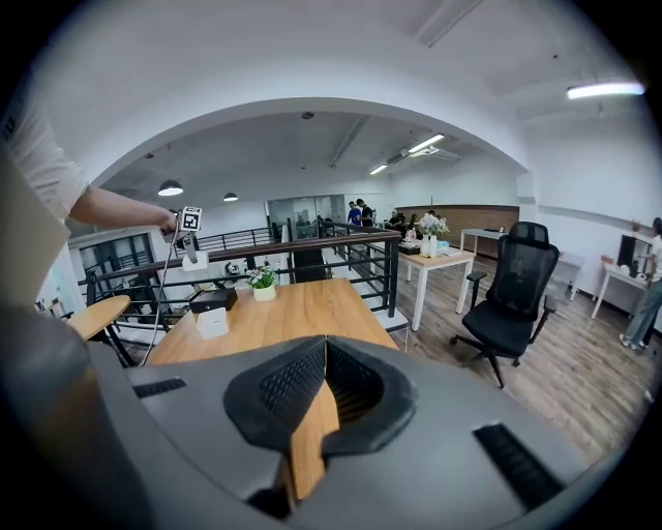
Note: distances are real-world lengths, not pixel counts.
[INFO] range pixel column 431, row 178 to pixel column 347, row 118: 3.41 m
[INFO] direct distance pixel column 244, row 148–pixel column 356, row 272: 4.76 m
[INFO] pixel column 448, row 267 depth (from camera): 2.98 m
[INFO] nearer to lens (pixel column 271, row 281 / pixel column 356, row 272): Pixel column 271, row 281
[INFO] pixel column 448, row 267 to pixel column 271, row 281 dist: 3.67 m
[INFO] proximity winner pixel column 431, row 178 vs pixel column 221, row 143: Pixel column 221, row 143
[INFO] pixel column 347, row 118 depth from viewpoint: 3.01 m
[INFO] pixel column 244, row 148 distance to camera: 3.77 m
